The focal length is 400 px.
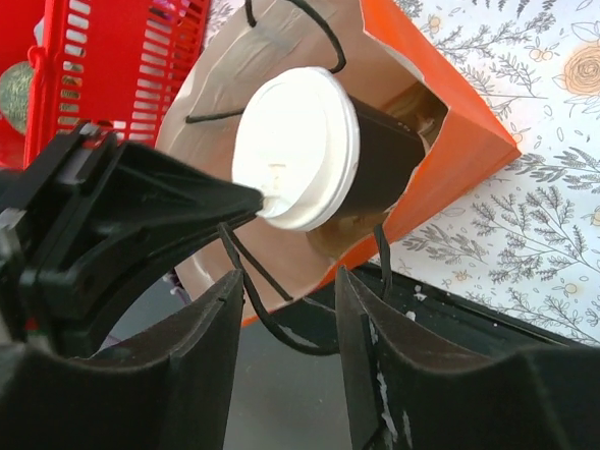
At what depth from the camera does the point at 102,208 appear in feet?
0.584

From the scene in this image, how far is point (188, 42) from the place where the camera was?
1.910ft

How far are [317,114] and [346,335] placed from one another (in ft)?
0.393

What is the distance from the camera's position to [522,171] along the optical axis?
1.259ft

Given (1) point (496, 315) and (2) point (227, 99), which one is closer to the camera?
(2) point (227, 99)

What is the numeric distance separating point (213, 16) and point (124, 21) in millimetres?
153

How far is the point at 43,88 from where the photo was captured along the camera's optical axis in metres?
0.424

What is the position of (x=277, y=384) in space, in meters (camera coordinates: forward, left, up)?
(0.567, 0.032, -0.228)

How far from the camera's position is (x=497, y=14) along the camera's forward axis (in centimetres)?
38.8

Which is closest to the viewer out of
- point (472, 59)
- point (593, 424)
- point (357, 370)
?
point (593, 424)

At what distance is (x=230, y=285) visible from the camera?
0.124 m

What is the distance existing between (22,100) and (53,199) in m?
0.535

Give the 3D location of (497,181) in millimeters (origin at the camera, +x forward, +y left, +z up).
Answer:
(396, -194, 43)

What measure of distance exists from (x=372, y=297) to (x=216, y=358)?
4.6cm

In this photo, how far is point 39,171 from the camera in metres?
0.160

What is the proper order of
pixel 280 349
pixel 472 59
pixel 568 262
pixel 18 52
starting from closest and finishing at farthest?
pixel 568 262 → pixel 472 59 → pixel 280 349 → pixel 18 52

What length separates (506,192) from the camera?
39.2 cm

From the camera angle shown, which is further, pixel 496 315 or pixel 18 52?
pixel 18 52

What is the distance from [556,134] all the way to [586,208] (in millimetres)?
71

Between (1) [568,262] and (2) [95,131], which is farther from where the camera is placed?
(1) [568,262]

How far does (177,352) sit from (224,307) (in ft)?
0.105

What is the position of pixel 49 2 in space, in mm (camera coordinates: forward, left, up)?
(407, 260, 231)

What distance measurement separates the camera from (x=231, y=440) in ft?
2.053
